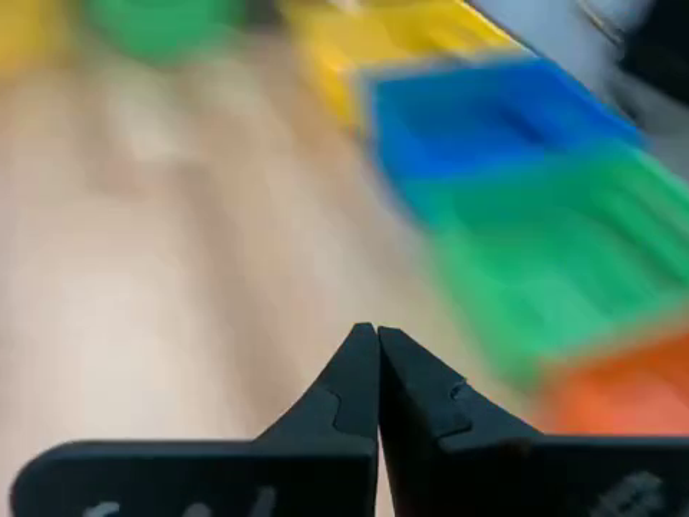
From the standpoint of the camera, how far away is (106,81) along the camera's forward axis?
39.6 cm

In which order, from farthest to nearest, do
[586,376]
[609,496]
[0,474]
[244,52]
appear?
[244,52]
[586,376]
[0,474]
[609,496]

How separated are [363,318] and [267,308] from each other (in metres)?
0.056

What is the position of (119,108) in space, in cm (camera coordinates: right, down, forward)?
(-18.1, -12.1, 37.3)

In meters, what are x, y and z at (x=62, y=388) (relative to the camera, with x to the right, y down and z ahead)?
(-0.141, 0.065, 0.230)

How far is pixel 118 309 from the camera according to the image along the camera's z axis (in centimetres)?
26.0

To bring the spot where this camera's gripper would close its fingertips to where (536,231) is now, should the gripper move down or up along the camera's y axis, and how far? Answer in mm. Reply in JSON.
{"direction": "up", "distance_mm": 37}

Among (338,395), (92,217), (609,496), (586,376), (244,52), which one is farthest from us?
(244,52)

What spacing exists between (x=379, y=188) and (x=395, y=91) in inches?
2.73

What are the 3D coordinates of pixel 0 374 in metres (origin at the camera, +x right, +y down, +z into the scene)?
(-0.174, 0.058, 0.231)

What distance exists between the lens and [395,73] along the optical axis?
32.3 cm

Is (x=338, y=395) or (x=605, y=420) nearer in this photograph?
(x=338, y=395)

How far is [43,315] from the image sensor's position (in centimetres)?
25.3

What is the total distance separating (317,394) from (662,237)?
317 mm

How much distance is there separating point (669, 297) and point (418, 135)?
0.675 ft

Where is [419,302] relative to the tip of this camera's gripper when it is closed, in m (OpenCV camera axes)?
(0.037, 0.007, 0.175)

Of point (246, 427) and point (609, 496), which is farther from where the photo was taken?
point (246, 427)

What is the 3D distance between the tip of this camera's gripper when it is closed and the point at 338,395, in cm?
4.0

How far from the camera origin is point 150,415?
227mm

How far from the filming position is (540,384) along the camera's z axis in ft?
0.760

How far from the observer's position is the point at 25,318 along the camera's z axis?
25.1 centimetres

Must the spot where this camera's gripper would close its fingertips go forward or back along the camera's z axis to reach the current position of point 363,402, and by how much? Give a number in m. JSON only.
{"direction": "back", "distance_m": 0.041}

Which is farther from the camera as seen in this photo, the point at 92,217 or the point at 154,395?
the point at 92,217

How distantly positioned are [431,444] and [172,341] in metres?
0.216

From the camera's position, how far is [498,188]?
0.285 meters

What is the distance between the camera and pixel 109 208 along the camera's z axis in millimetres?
305

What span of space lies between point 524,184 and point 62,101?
359 mm
